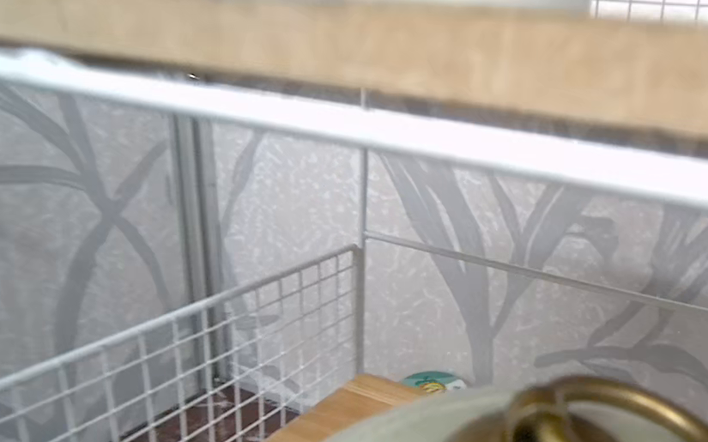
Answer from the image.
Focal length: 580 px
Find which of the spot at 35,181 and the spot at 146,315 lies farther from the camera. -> spot at 146,315
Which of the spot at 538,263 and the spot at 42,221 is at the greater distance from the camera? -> spot at 42,221
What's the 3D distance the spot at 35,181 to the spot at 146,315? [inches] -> 7.4
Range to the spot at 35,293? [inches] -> 27.6
